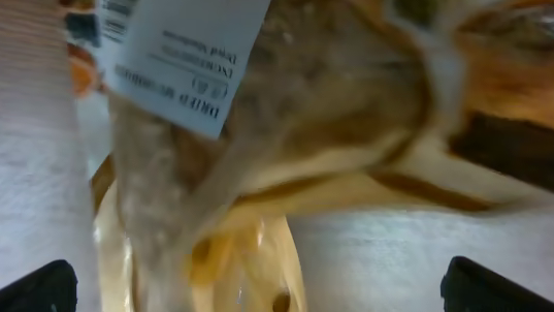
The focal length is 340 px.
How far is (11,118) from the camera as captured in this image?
11.7 cm

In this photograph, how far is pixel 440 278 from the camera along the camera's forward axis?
7.14 inches

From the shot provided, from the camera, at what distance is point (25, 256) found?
0.474 ft

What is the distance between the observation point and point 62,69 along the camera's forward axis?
4.40 inches

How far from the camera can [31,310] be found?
0.074 metres

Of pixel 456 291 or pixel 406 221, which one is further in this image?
pixel 406 221

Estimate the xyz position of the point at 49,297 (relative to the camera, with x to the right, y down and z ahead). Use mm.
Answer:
(-56, 35, 81)

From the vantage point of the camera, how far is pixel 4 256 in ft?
0.470

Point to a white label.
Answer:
[180,50]

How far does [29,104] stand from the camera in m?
0.116

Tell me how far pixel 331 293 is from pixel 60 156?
0.470 feet

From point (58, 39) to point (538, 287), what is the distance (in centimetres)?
26.7

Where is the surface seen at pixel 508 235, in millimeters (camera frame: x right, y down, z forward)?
(119, 41, 172)

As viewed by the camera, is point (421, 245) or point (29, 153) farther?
point (421, 245)

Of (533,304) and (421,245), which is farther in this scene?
(421,245)

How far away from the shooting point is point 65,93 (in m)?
0.115

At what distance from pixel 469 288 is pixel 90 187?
0.436 feet

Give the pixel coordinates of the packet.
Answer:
(255, 181)

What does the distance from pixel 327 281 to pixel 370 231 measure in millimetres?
36
